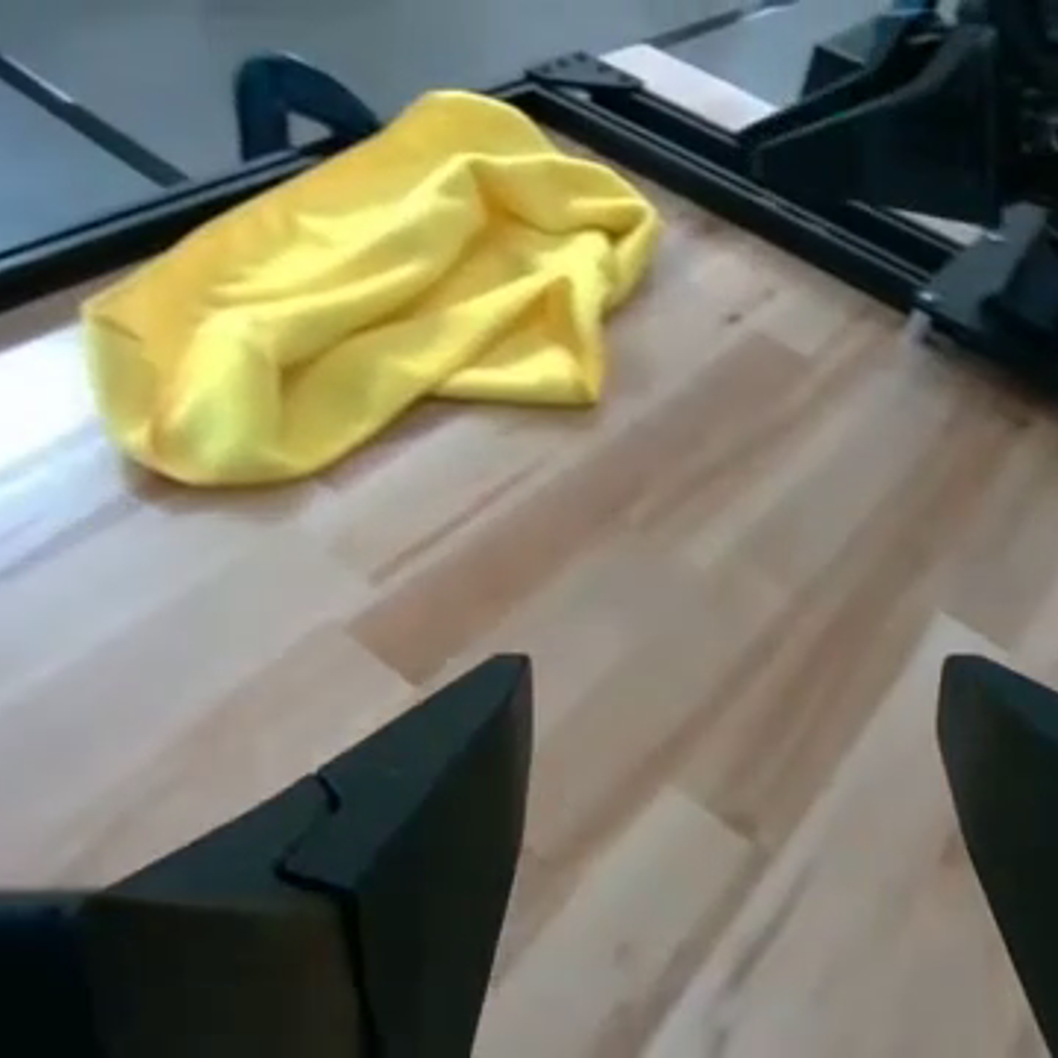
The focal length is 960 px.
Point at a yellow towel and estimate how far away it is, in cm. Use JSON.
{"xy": [418, 274], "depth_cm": 45.9}
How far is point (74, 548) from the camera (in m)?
0.353
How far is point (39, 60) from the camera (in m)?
2.379
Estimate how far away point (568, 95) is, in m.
0.656
